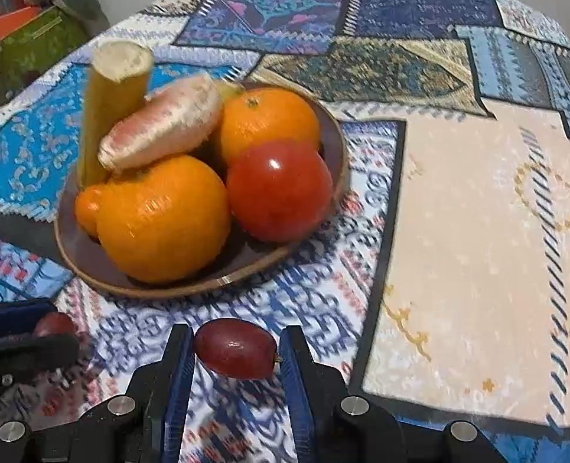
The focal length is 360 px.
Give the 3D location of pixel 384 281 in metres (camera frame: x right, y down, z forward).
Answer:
(0.050, 0.025, 0.178)

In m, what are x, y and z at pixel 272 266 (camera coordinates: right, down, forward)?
(-0.007, 0.018, 0.186)

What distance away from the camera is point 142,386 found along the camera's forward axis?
0.082 meters

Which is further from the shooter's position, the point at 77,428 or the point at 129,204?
the point at 129,204

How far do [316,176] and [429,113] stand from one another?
0.504ft

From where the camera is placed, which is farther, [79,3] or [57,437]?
[79,3]

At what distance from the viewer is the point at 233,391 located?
147 mm

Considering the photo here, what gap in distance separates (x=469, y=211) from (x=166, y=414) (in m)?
0.192

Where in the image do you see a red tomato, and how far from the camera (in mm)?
[280, 189], 156 mm

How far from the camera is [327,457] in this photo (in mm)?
65

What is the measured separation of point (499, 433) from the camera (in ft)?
0.400

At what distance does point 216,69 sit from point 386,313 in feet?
1.056

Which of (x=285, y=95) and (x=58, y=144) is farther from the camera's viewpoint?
(x=58, y=144)

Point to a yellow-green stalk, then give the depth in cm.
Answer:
(113, 100), 16.5 cm

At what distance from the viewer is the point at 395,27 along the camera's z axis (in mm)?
394

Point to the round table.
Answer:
(508, 225)

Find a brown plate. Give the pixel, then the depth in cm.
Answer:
[244,264], 17.1 cm

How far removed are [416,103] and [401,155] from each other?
77 mm

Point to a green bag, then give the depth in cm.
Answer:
[26,35], 102.7 cm

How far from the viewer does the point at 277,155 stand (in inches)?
6.24

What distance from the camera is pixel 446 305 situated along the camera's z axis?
0.543ft

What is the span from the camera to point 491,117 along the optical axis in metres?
0.251
